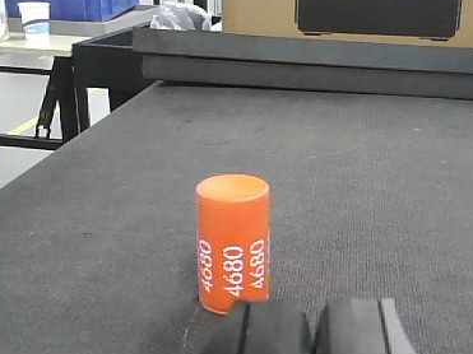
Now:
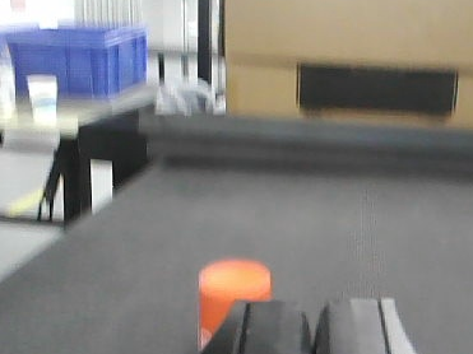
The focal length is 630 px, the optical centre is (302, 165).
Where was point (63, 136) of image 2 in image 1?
[56, 56]
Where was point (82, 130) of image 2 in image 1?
[75, 47]
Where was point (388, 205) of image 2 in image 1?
[387, 124]
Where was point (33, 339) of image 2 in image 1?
[32, 247]
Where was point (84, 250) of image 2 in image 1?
[81, 165]
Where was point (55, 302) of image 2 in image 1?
[53, 213]
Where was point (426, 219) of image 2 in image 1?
[426, 137]
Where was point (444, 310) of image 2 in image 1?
[442, 221]
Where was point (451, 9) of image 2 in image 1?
out of view
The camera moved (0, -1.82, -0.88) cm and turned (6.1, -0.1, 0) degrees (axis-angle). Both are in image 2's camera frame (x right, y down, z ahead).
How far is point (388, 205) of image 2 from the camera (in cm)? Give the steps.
In image 1: (387, 124)
Lens distortion: small
Corrected for the turn = (387, 124) rotated by (-6.1, 0.1, 0) degrees = (388, 191)
Shift in y = 191 - 205 = -14 px
Pixels from centre = 191 - 165 = 26 px
Depth = (focal length * move down - pixels from centre * move ahead) / shift = (630 * (-1.82) - 26 * (-0.88)) / (-14) = (-1146.6 - (-22.88)) / (-14) = -1123.72 / (-14) = 80.3 cm
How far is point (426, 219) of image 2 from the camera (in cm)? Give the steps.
In image 1: (426, 137)
Lens distortion: small
Corrected for the turn = (426, 137) rotated by (-6.1, 0.1, 0) degrees = (427, 204)
Shift in y = 204 - 219 = -15 px
Pixels from centre = 204 - 165 = 39 px
Depth = (focal length * move down - pixels from centre * move ahead) / shift = (630 * (-1.82) - 39 * (-0.88)) / (-15) = (-1146.6 - (-34.32)) / (-15) = -1112.28 / (-15) = 74.2 cm
